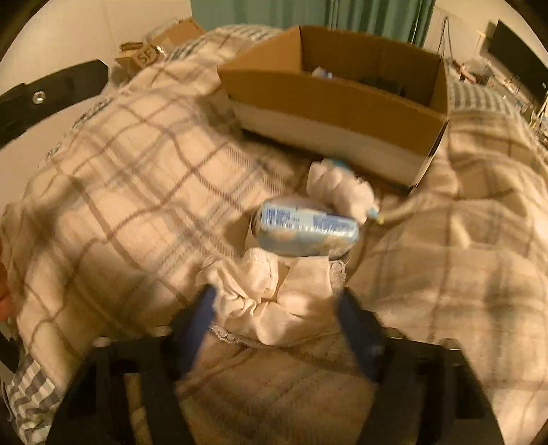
Quick one: depth of the box at pixel <333, 98>? (Unit: metres) Answer: about 0.150 meters
Can you tell me whether the blue-labelled packet at pixel <307, 227> or the crumpled white cloth at pixel <277, 295> is closer to the camera? Answer: the crumpled white cloth
Is it more than 0.05 meters from the camera to point <180, 335>? Answer: yes
hey which is further back, point <436, 176> or point <239, 110> Answer: point <239, 110>
From the camera, how far is point <232, 286>? (Unit: metres) Answer: about 0.119 meters
Compute the depth of point <441, 225> in camera coordinates. (Unit: metres) Answer: about 0.134 meters
the depth at point <118, 277>? (Unit: metres) Answer: about 0.111 meters
